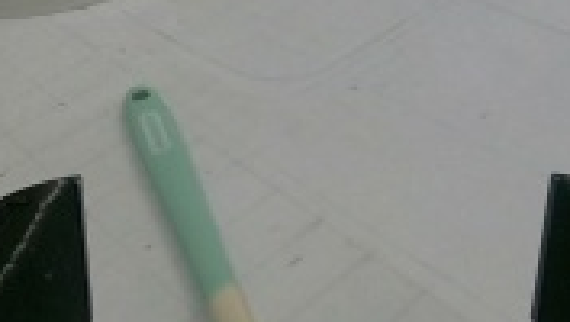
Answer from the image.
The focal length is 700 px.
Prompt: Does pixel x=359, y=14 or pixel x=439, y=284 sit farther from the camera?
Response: pixel x=359, y=14

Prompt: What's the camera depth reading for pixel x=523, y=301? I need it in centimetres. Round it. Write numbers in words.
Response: eighteen centimetres

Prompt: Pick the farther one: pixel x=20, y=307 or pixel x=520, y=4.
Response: pixel x=520, y=4

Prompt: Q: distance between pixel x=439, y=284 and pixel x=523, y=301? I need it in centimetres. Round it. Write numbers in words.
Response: two centimetres

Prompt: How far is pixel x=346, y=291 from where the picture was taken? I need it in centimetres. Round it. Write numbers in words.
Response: nineteen centimetres

